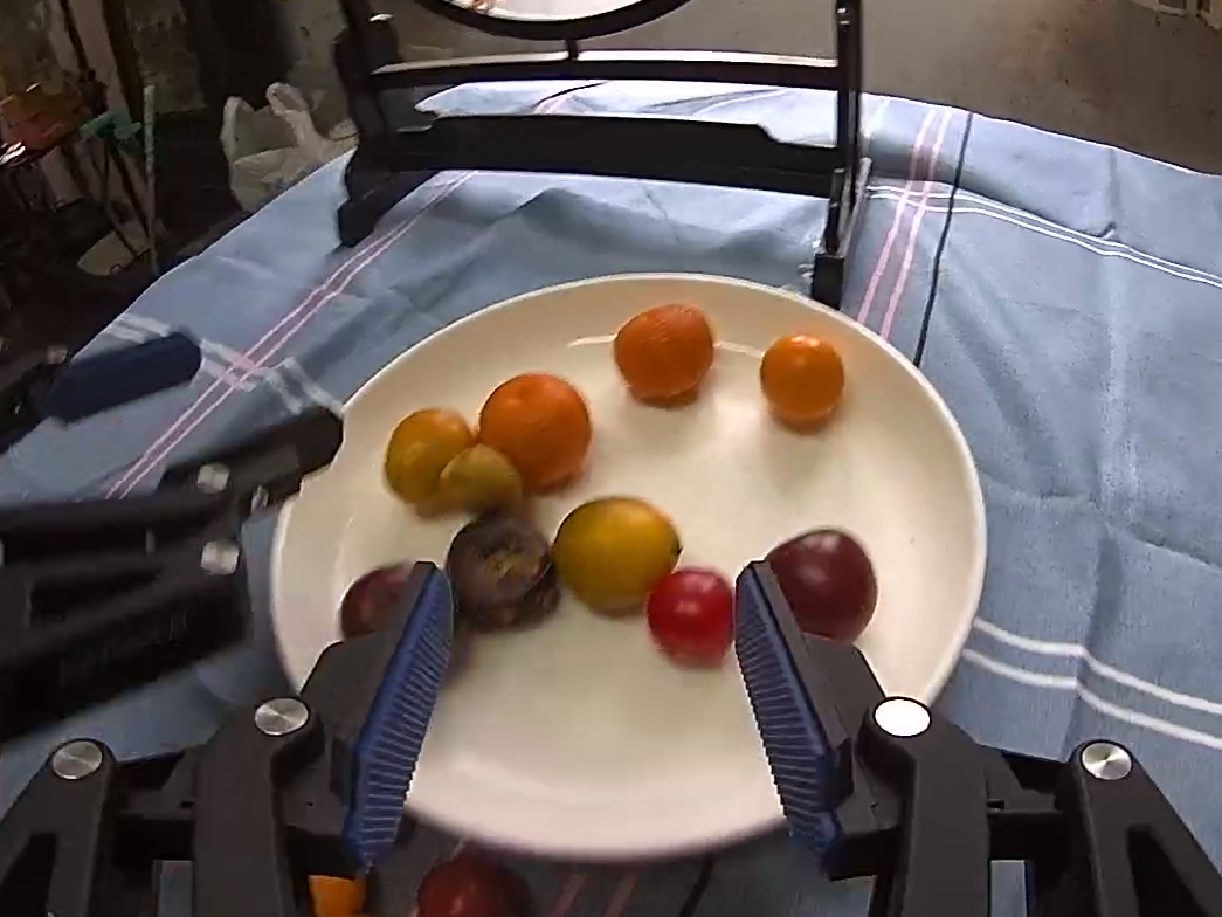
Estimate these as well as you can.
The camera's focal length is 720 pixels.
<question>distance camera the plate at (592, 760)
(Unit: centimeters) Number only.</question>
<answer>20.1</answer>
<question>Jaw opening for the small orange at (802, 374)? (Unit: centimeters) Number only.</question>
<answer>3.4</answer>
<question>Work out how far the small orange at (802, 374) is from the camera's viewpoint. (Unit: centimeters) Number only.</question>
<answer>27.5</answer>
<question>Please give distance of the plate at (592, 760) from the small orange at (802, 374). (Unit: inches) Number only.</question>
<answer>6.4</answer>
